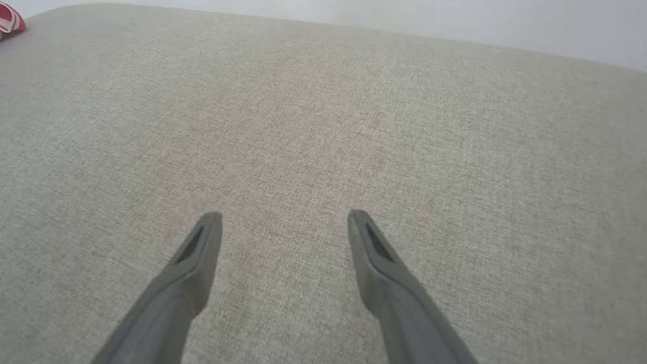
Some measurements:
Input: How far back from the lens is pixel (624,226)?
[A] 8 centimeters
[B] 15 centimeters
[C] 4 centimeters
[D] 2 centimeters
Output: B
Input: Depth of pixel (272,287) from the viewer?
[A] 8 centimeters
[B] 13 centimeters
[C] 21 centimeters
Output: B
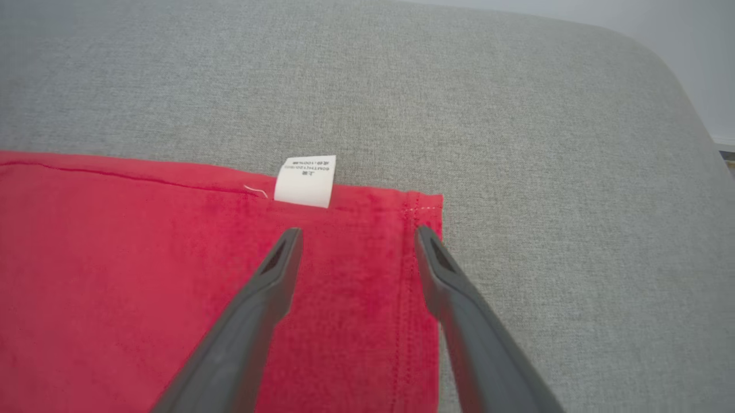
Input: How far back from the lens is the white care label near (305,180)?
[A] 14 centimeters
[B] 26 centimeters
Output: A
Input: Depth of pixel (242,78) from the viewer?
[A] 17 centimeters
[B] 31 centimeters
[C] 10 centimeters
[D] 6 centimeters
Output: A
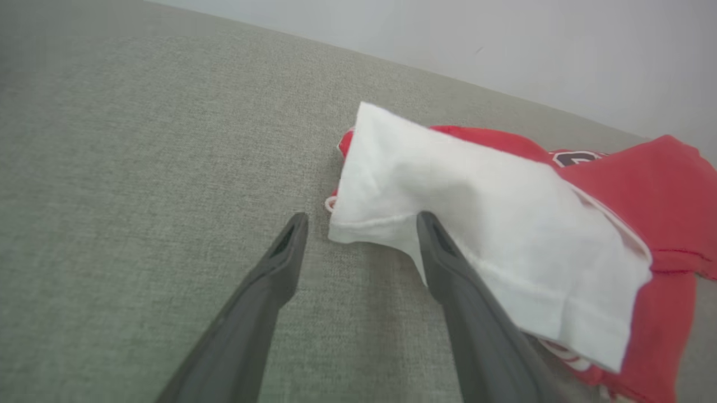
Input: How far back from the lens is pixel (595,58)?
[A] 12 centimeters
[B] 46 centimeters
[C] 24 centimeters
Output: B
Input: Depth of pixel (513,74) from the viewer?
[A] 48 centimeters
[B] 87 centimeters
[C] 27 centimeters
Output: A
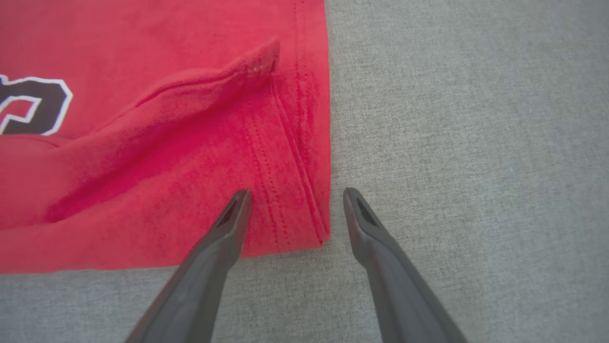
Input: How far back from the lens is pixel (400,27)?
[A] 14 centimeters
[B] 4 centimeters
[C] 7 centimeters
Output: A
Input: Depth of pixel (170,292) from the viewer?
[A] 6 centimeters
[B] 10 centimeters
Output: A
